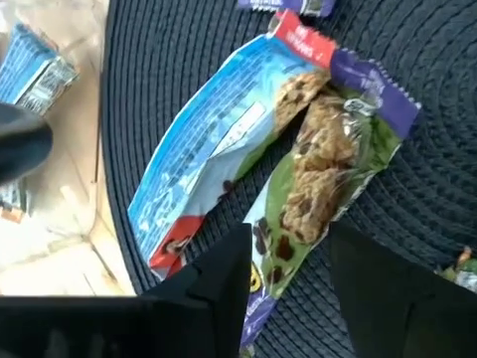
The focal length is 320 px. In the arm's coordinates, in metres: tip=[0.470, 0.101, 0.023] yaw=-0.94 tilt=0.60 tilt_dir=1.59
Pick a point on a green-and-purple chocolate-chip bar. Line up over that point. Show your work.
Green-and-purple chocolate-chip bar: pixel (325, 169)
Where the gripper would land: (296, 236)
Gap right in the image ~ 0.010 m
Gap up in the image ~ 0.024 m
Image right, in the arm's axes = (cos(yaw), sin(yaw)) = (cos(-0.94), sin(-0.94)) = (0.590, -0.808)
Image up, in the arm's axes = (-sin(yaw), cos(yaw)) = (0.808, 0.590)
Move = gap right * image right + gap up * image up = 0.010 * (0.590, -0.808) + 0.024 * (0.808, 0.590) = (0.025, 0.006) m
Target = tip + move = (0.470, 0.101) + (0.025, 0.006) = (0.495, 0.107) m
Distance to move = sqrt(0.025**2 + 0.006**2) = 0.026 m
Already lined up (within 0.02 m)? 0.026 >= 0.02, so no
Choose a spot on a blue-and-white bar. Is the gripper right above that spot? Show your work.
Blue-and-white bar: pixel (206, 149)
Where the gripper would land: (296, 236)
Gap right in the image ~ -0.035 m
Gap up in the image ~ 0.032 m
Image right, in the arm's axes = (cos(yaw), sin(yaw)) = (cos(-0.94), sin(-0.94)) = (0.590, -0.808)
Image up, in the arm's axes = (-sin(yaw), cos(yaw)) = (0.808, 0.590)
Move = gap right * image right + gap up * image up = -0.035 * (0.590, -0.808) + 0.032 * (0.808, 0.590) = (0.005, 0.047) m
Target = tip + move = (0.470, 0.101) + (0.005, 0.047) = (0.475, 0.148) m
Distance to move = sqrt(0.005**2 + 0.047**2) = 0.047 m
Lined up (within 0.02 m)? 0.047 >= 0.02, so no
